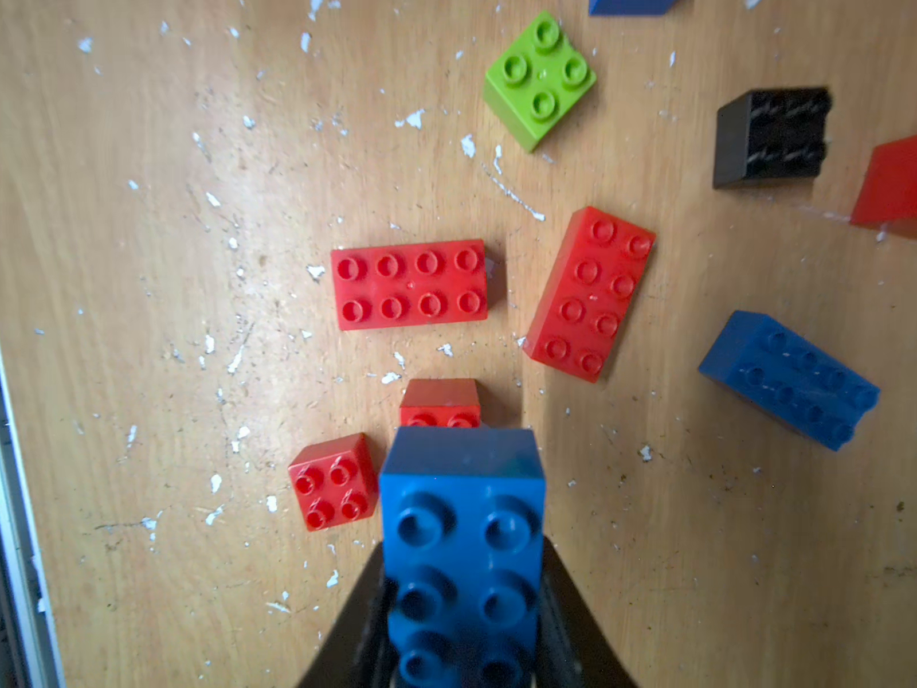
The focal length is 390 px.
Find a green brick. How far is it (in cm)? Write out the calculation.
Location: (536, 82)
Opposite edges: (506, 52), (568, 110)
Size in the image = sqrt((568 - 506)^2 + (110 - 52)^2) = 85 px
Real size: about 3.1 cm
Distance = focal length * real size / size in the image = 390 * 3.1 / 85 = 14.2 cm
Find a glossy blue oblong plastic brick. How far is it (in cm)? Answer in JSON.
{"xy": [761, 359], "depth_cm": 16.4}
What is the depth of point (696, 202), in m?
0.172
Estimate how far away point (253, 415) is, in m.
0.188
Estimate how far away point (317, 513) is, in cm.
17.4
